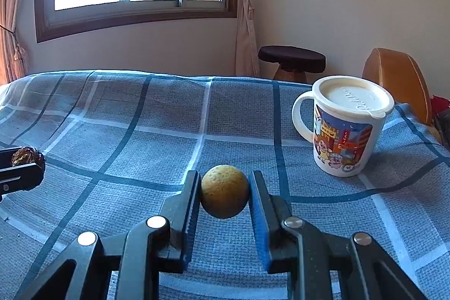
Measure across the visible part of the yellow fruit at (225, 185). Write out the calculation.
Physical span: about 2.7 cm
Edges: (225, 164), (225, 219)
Apparent span = 219 - 164 = 55 px
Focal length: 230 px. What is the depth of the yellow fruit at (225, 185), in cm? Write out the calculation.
Distance from the camera = focal length * physical span / apparent span = 230 * 2.7 / 55 = 11.3 cm
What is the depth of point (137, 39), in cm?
142.5
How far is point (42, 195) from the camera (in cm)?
19.0
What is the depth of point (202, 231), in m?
0.181
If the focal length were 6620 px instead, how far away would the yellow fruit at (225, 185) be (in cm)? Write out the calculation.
Distance from the camera = focal length * physical span / apparent span = 6620 * 2.7 / 55 = 325.0 cm
